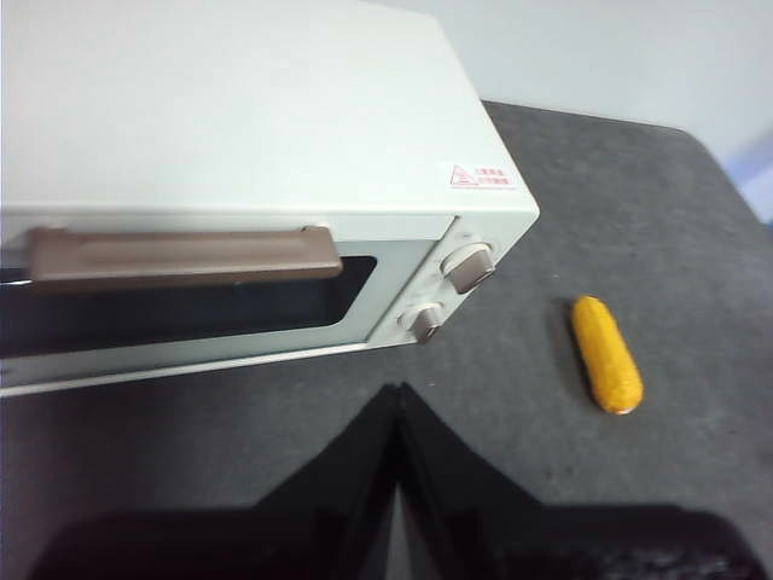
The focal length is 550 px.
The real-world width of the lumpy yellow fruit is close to 4.7 cm.
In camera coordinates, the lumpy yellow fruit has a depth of 54.9 cm.
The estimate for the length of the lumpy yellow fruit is 13.4 cm.
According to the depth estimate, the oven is 27.4 cm from the camera.
